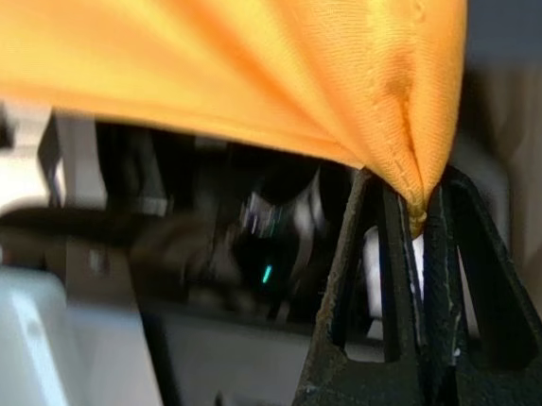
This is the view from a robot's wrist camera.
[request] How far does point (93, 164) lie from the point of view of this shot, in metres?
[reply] Its depth is about 0.736 metres.
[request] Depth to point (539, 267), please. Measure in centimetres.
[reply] Roughly 80.6 centimetres.
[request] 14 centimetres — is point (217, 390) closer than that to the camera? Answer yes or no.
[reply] No
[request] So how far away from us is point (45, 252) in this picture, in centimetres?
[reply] It's roughly 40.4 centimetres from the lens.
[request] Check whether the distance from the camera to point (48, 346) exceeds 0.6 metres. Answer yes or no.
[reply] No
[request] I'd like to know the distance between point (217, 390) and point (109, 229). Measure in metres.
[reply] ~0.195 metres
